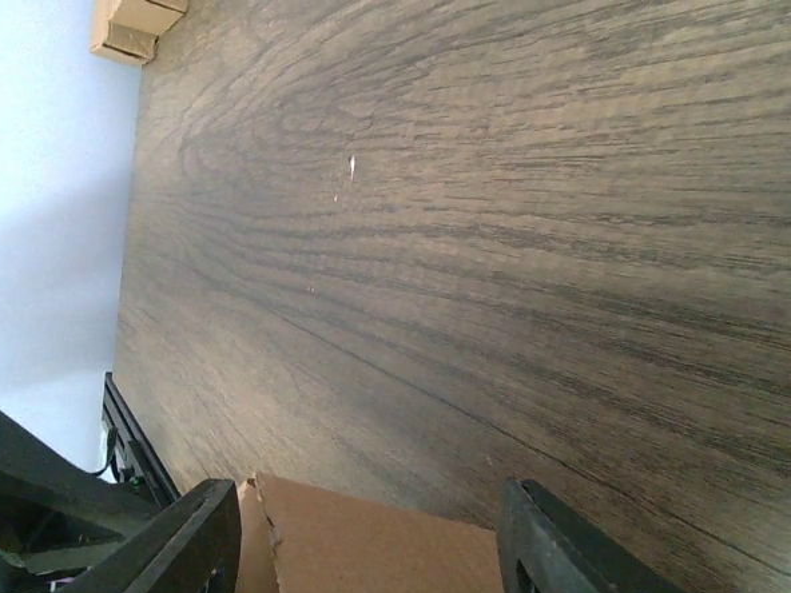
Question: Work out whether, in its camera frame, the gripper shifts up or down to point straight at the box seen at (x=334, y=566).
Answer: down

Question: How far into the scene is the box seen at (x=334, y=566), counting from the camera (millimeters)?
Answer: 99 mm

Question: How much do the fingers need to go left or right to get in line with the box seen at (x=334, y=566) (millimeters)?
Answer: left 7 mm

